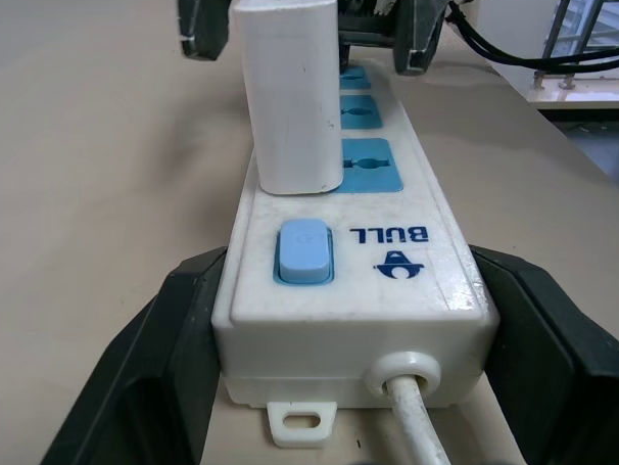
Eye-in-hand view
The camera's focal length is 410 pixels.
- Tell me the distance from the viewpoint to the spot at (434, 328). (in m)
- 0.080 meters
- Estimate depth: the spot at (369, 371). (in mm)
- 88 millimeters
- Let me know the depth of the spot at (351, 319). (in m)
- 0.079 meters
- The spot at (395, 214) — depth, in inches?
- 4.1 inches
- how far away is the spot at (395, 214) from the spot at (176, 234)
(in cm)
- 8.5 centimeters
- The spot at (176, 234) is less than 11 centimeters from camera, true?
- no
